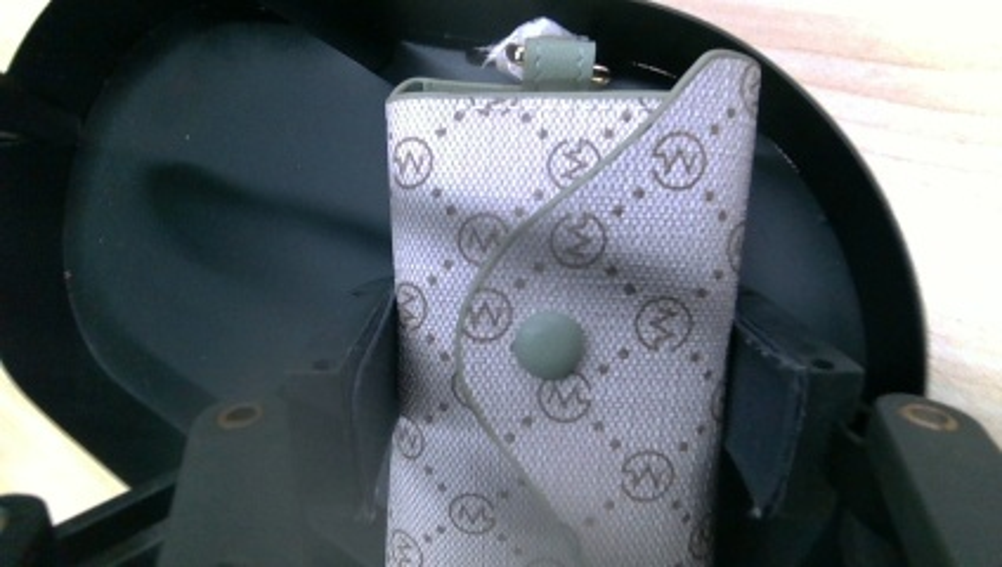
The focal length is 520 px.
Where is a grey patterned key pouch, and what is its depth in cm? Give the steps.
Position in the image: (568, 187)
Edge pixels: (398, 303), (733, 303)
Apparent span = 733 - 398 = 335 px
True span ~ 5.0 cm
Distance from the camera = focal length * true span / apparent span = 520 * 5.0 / 335 = 7.8 cm
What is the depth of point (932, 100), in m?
0.100
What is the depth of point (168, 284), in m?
0.187
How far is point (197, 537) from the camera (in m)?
0.047
